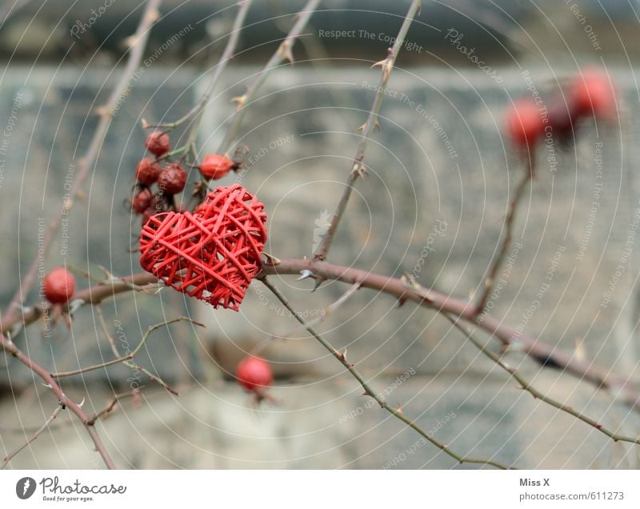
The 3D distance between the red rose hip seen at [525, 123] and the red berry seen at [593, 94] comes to 0.032 metres.
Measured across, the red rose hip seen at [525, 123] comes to 0.014 metres.
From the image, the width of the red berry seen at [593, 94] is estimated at 0.016 metres.
